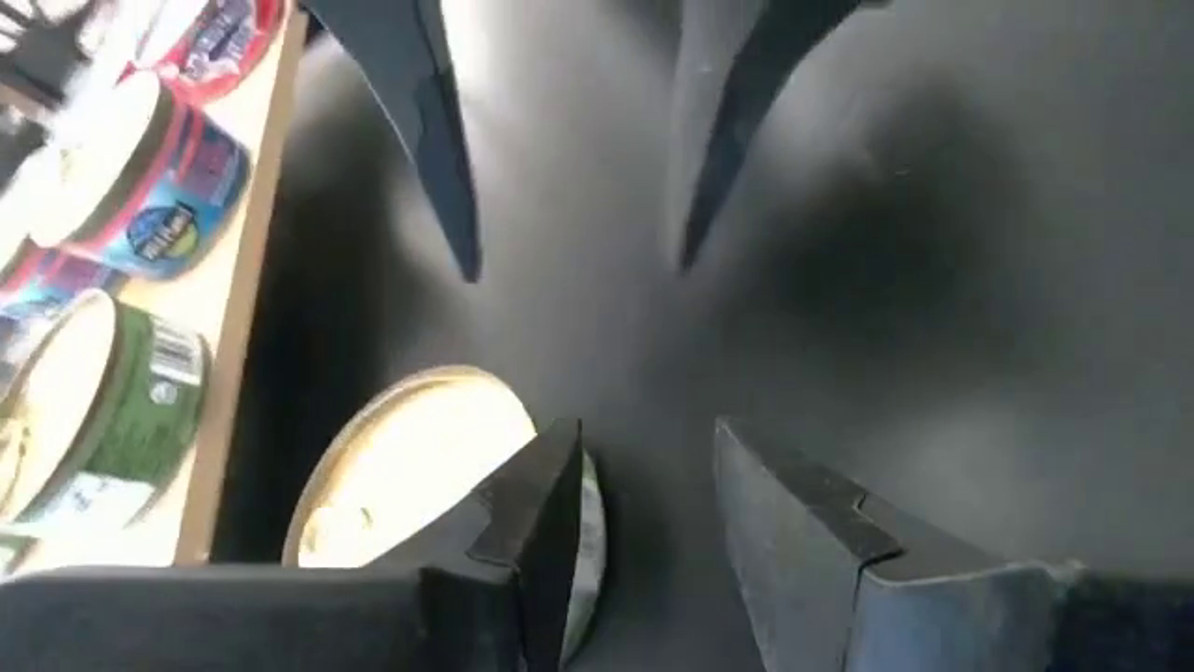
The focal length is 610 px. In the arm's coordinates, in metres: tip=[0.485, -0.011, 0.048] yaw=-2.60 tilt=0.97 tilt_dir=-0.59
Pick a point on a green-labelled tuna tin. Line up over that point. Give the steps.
Green-labelled tuna tin: pixel (101, 402)
Going straight down, the gripper lands at: (749, 501)
Error right in the picture ~ -0.173 m
Error up in the picture ~ 0.035 m
Picture right, in the arm's axes = (cos(yaw), sin(yaw)) = (cos(-2.60), sin(-2.60)) = (-0.857, -0.516)
Picture up, in the arm's axes = (-sin(yaw), cos(yaw)) = (0.516, -0.857)
Move = error right * picture right + error up * picture up = -0.173 * (-0.857, -0.516) + 0.035 * (0.516, -0.857) = (0.166, 0.059) m
New position = tip + move = (0.485, -0.011) + (0.166, 0.059) = (0.651, 0.048) m
Distance to move = sqrt(0.166**2 + 0.059**2) = 0.176 m
Lined up before the move (within 0.02 m)? 0.176 >= 0.02, so no
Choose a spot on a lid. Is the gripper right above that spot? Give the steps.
Lid: pixel (94, 159)
Going straight down, the gripper lands at: (749, 501)
Error right in the picture ~ -0.224 m
Error up in the picture ~ 0.146 m
Picture right, in the arm's axes = (cos(yaw), sin(yaw)) = (cos(-2.60), sin(-2.60)) = (-0.857, -0.516)
Picture up, in the arm's axes = (-sin(yaw), cos(yaw)) = (0.516, -0.857)
Move = error right * picture right + error up * picture up = -0.224 * (-0.857, -0.516) + 0.146 * (0.516, -0.857) = (0.267, -0.010) m
New position = tip + move = (0.485, -0.011) + (0.267, -0.010) = (0.752, -0.021) m
Distance to move = sqrt(0.267**2 + (-0.010)**2) = 0.267 m
Lined up (within 0.02 m)? 0.267 >= 0.02, so no
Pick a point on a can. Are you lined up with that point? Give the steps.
Can: pixel (155, 167)
Going straight down, the gripper lands at: (749, 501)
Error right in the picture ~ -0.192 m
Error up in the picture ~ 0.135 m
Picture right, in the arm's axes = (cos(yaw), sin(yaw)) = (cos(-2.60), sin(-2.60)) = (-0.857, -0.516)
Picture up, in the arm's axes = (-sin(yaw), cos(yaw)) = (0.516, -0.857)
Move = error right * picture right + error up * picture up = -0.192 * (-0.857, -0.516) + 0.135 * (0.516, -0.857) = (0.234, -0.017) m
New position = tip + move = (0.485, -0.011) + (0.234, -0.017) = (0.719, -0.028) m
Distance to move = sqrt(0.234**2 + (-0.017)**2) = 0.235 m
Lined up (within 0.02 m)? 0.235 >= 0.02, so no
